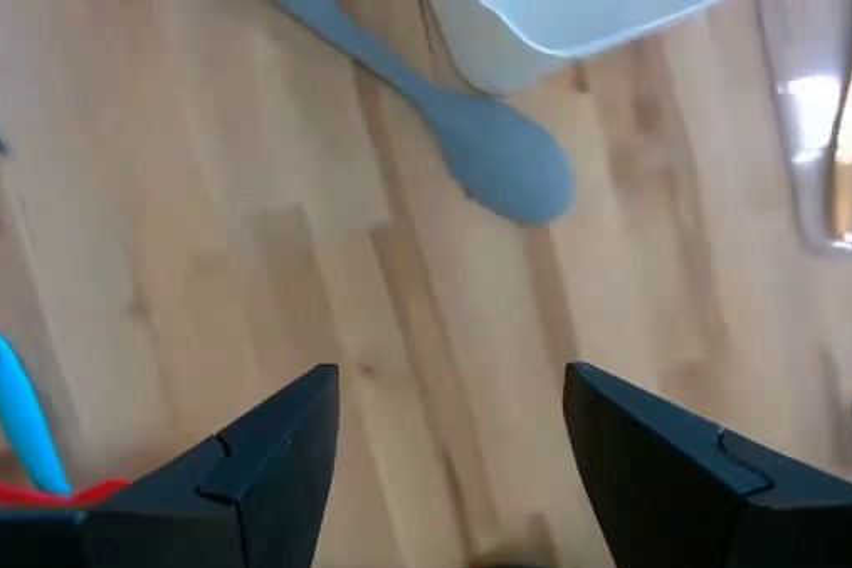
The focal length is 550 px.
Query: Seen from the wrist camera, if a straight sideways move brings the gripper against the blue-handled at (x=19, y=412), which side of the blue-handled at (x=19, y=412), left or right, stays untouched?
(A) right (B) left
Result: B
Query: Sorting the grey spoon at (x=468, y=133) and the blue-handled at (x=19, y=412) by pixel row counted from the top, largest first, which ends up first in the list: the blue-handled at (x=19, y=412) or the grey spoon at (x=468, y=133)?
(A) the blue-handled (B) the grey spoon
Result: A
Query: Looking at a see-through print of this image from the printed side, is the grey spoon at (x=468, y=133) to the left or right of the blue-handled at (x=19, y=412)?
(A) left (B) right
Result: B
Query: After applying np.flipud to the image, which would appear higher, the grey spoon at (x=468, y=133) or the blue-handled at (x=19, y=412)?
(A) the grey spoon (B) the blue-handled
Result: B
